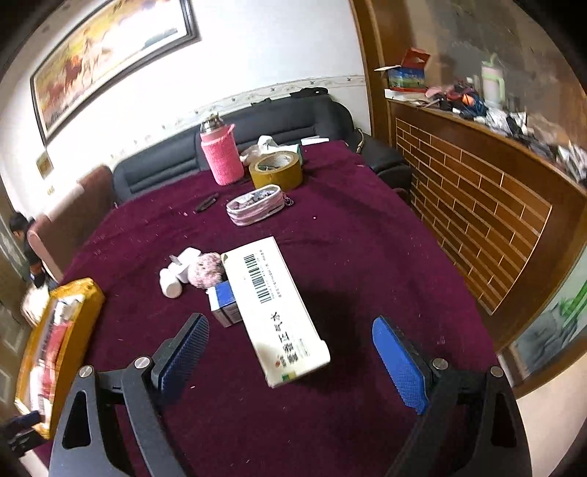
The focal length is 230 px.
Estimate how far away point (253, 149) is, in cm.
52.3
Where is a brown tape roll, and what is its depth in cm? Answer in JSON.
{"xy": [277, 170], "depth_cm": 41.3}
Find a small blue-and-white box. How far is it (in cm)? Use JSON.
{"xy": [223, 302], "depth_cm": 22.2}
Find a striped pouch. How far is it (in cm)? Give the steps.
Location: (254, 205)
Endpoints: (229, 217), (284, 194)
Size in pixels = √((284 − 229)² + (217 − 194)²) = 60 px
Real size ≈ 10.3 cm
Distance from the camera = focal length × real size / size in pixels = 230 × 10.3 / 60 = 39.5 cm
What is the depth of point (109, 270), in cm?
37.9
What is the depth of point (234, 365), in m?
0.203
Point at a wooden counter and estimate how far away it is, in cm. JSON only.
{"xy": [477, 205], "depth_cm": 58.9}
